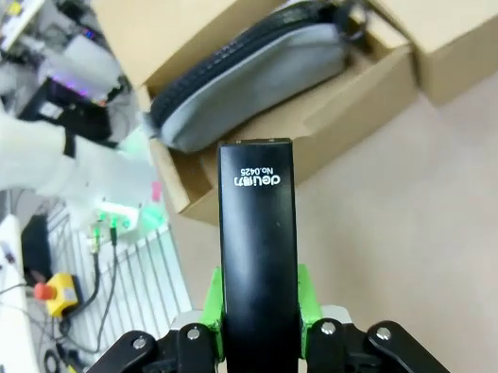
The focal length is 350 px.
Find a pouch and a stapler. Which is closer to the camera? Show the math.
Pouch: at (249, 74), depth ≈ 29.0 cm
Stapler: at (257, 253), depth ≈ 12.1 cm
Compare the depths: 12.1 < 29.0
Closer to the camera: stapler
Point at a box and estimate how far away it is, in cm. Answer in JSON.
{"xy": [336, 120], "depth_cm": 27.1}
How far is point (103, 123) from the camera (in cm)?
190.4
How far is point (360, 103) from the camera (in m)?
0.262
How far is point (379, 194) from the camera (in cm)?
30.1
